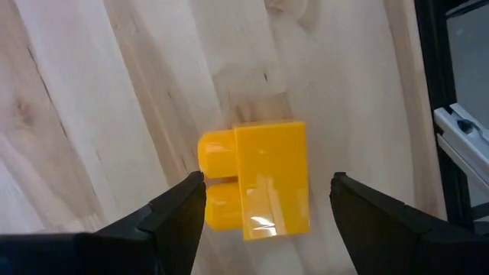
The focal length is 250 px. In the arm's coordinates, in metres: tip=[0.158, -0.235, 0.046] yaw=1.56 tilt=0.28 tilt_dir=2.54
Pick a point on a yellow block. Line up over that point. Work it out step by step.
Yellow block: pixel (255, 152)
Where the gripper would land: (260, 172)
Offset right in the picture: about -0.002 m
Offset up in the picture: about 0.010 m
Picture right, in the arm's axes = (cos(yaw), sin(yaw)) = (cos(1.56), sin(1.56)) = (0.011, 1.000)
Picture up, in the arm's axes = (-sin(yaw), cos(yaw)) = (-1.000, 0.011)
Move = offset right * picture right + offset up * picture up = -0.002 * (0.011, 1.000) + 0.010 * (-1.000, 0.011) = (-0.010, -0.002) m
New position = tip + move = (0.158, -0.235) + (-0.010, -0.002) = (0.148, -0.237) m
Length of the move = sqrt((-0.010)^2 + (-0.002)^2) = 0.010 m
Lined up before moving (within 0.02 m)? 0.010 < 0.02, so yes
